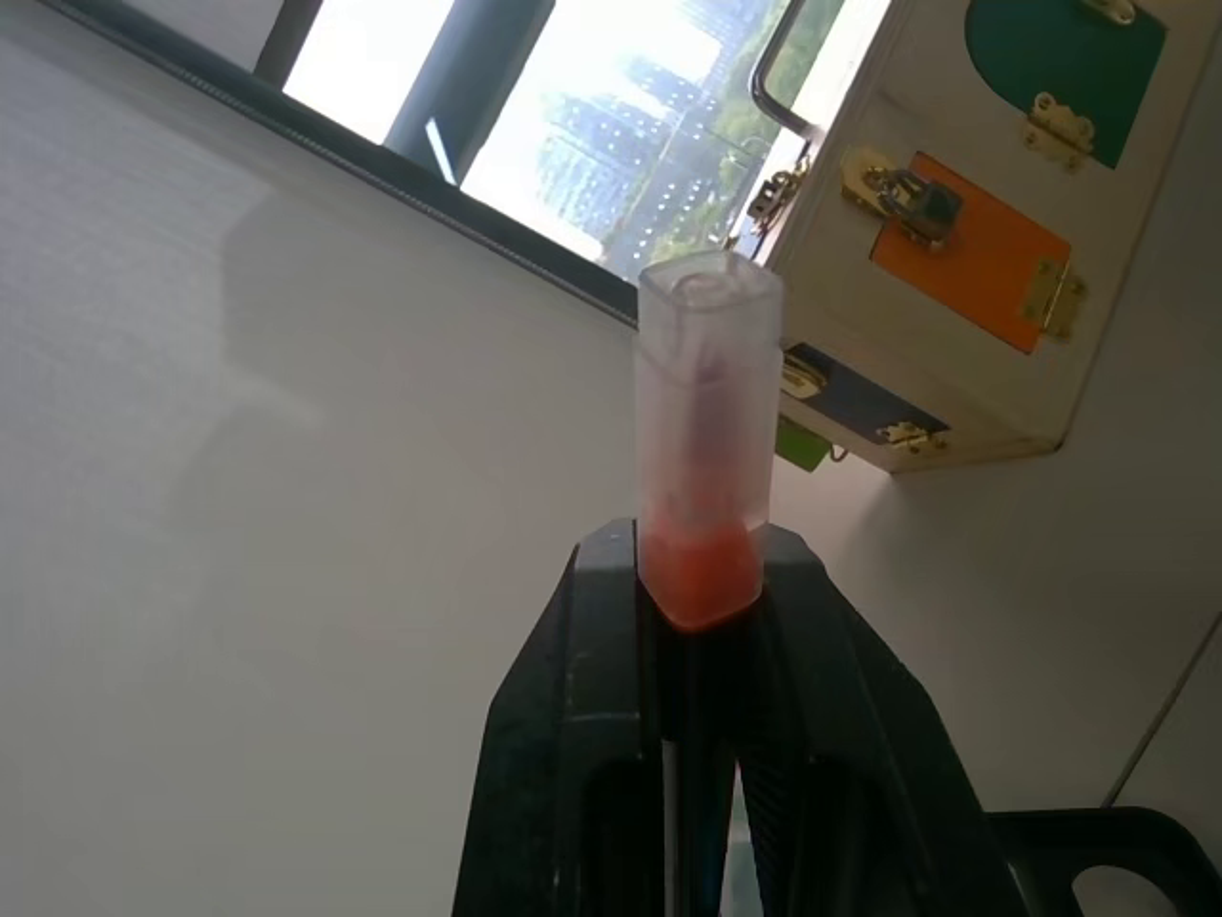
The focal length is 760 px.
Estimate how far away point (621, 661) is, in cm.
6.5
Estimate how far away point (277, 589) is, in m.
0.634
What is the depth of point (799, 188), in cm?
25.4
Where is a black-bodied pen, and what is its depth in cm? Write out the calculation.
Position in the image: (709, 438)
Endpoints: (700, 629), (711, 253)
Apparent span = √((711 − 700)² + (629 − 253)²) = 376 px
True span ≈ 3.4 cm
Depth = focal length × true span / apparent span = 760 × 3.4 / 376 = 6.9 cm
